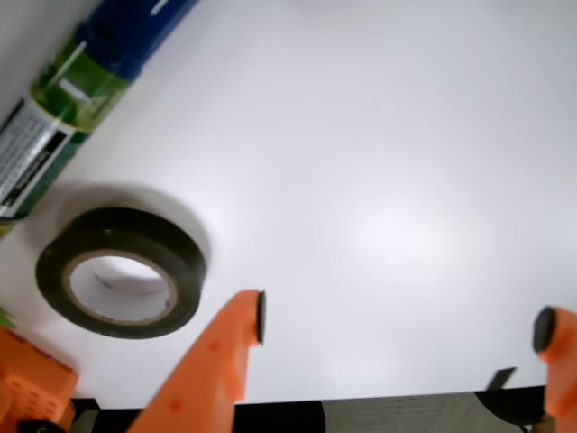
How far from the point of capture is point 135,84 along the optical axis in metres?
0.10

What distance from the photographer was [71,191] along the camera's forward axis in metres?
0.12

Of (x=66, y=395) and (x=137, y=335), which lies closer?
(x=137, y=335)

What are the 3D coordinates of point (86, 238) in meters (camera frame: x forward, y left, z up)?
(0.112, 0.078, -0.006)

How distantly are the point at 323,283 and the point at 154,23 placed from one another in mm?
123

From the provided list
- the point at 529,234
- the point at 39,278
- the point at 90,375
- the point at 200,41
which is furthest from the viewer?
the point at 90,375

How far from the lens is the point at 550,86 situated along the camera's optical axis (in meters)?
0.12

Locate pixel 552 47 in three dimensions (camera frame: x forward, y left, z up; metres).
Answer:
(0.109, -0.091, 0.063)

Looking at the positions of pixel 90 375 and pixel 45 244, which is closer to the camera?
pixel 45 244

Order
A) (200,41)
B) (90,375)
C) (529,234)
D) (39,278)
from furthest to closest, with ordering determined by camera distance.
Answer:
1. (90,375)
2. (529,234)
3. (39,278)
4. (200,41)

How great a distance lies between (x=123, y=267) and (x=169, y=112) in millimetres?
75

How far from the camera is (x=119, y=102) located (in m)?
0.10

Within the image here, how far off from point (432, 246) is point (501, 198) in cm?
3.6

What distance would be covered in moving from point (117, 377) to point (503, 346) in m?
0.24

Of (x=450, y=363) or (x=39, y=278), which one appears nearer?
(x=39, y=278)

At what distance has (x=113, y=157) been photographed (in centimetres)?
11.4

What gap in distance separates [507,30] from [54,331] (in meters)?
0.24

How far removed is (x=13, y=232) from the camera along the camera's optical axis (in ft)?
0.42

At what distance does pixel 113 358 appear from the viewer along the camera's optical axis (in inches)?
6.81

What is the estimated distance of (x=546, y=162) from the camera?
131mm

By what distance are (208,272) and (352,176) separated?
0.264 ft

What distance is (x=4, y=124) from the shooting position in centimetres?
8.8

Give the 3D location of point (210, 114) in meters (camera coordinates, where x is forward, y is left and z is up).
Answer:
(0.110, 0.031, 0.038)
